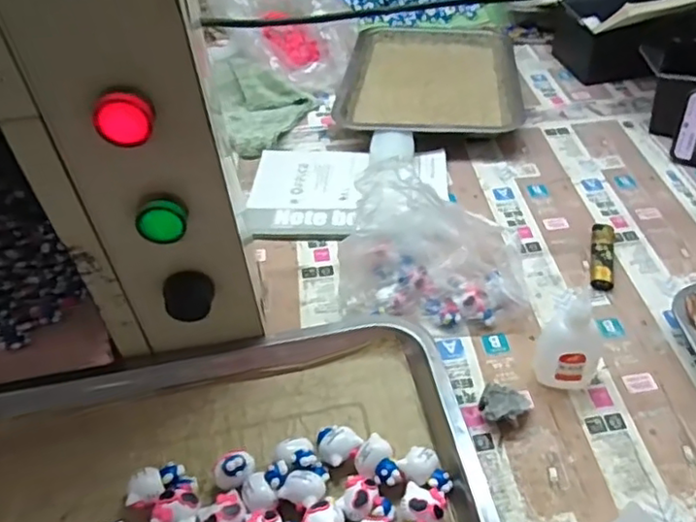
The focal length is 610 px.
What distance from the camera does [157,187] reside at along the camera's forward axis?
37.5 centimetres

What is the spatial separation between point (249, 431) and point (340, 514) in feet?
0.321

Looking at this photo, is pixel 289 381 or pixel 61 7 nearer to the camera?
pixel 61 7

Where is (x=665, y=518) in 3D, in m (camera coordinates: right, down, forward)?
(0.197, 0.160, 0.357)

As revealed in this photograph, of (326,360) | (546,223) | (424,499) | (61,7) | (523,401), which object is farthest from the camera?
(546,223)

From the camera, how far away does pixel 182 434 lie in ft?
1.401

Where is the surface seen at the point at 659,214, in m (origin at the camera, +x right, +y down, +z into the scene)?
(0.303, -0.045, 0.567)

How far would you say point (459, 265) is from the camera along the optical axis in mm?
480

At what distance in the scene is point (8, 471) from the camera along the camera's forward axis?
0.413 m

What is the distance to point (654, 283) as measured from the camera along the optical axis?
1.655ft

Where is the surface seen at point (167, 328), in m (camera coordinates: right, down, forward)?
(-0.124, 0.047, 0.446)

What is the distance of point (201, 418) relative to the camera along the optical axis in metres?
0.434

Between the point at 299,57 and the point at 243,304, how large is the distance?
1.667 ft

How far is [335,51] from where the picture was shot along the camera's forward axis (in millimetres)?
782

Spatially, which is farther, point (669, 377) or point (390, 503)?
point (669, 377)

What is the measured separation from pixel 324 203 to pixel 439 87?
0.262 meters

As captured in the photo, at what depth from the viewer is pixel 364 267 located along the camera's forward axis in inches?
19.81

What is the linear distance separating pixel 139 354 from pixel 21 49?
0.221 metres

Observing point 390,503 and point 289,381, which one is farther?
point 289,381

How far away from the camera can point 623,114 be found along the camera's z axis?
69.0 cm

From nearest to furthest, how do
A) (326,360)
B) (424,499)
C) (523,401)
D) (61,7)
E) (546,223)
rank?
(61,7), (424,499), (523,401), (326,360), (546,223)

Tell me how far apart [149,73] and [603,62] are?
583 mm

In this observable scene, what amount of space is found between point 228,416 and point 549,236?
325 millimetres
